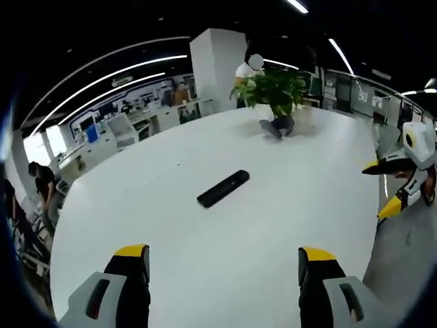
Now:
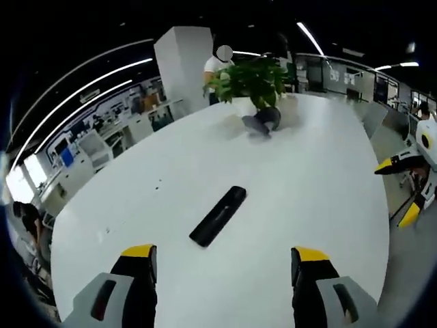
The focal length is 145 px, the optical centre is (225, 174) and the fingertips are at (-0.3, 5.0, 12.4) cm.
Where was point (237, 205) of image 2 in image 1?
[241, 183]
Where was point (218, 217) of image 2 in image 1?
[223, 188]
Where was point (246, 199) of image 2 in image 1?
[248, 181]
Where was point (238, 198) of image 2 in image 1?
[242, 179]
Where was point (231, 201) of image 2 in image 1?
[236, 179]
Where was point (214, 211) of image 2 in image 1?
[221, 184]
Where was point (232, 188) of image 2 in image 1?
[239, 171]
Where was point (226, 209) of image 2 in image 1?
[231, 184]
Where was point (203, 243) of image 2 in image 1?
[207, 204]
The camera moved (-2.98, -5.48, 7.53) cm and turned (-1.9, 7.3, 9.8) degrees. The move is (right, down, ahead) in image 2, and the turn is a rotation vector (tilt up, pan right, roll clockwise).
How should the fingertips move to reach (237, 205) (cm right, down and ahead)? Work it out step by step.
Same point in image 1: (241, 183)
Lens distortion: small
With the camera's turn undone = (241, 183) rotated by (1.9, -7.3, -9.8) degrees = (223, 177)
Disparity in y = 177 - 205 = -28 px
Pixels from centre = 177 - 174 = 3 px
Depth = (focal length * move down - pixels from centre * move ahead) / disparity = (145 * (-5.48) - 3 * 7.53) / (-28) = (-794.6 - 22.59) / (-28) = -817.19 / (-28) = 29.2 cm
Right of the camera = (x - centre x) * depth / focal length = (237 - 225) * 29.2 / 145 = 2.4 cm
Down from the camera = (y - centre y) * depth / focal length = (205 - 174) * 29.2 / 145 = 6.2 cm
From the fingertips = (right, down, depth) - fingertips = (2.4, 6.2, 29.2) - (-0.3, 5.0, 12.4) = (2.7, 1.2, 16.8) cm
Would the fingertips close on that exact spot? no
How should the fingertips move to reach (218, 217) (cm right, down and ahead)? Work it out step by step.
Same point in image 1: (223, 188)
Lens distortion: small
With the camera's turn undone = (223, 188) rotated by (1.9, -7.3, -9.8) degrees = (207, 185)
Disparity in y = 185 - 217 = -32 px
Pixels from centre = 185 - 174 = 11 px
Depth = (focal length * move down - pixels from centre * move ahead) / disparity = (145 * (-5.48) - 11 * 7.53) / (-32) = (-794.6 - 82.83) / (-32) = -877.43 / (-32) = 27.4 cm
Right of the camera ≈ -1.5 cm
Down from the camera ≈ 8.3 cm
From the fingertips = (right, down, depth) - fingertips = (-1.5, 8.3, 27.4) - (-0.3, 5.0, 12.4) = (-1.2, 3.3, 15.0) cm
Would the fingertips close on that exact spot? no
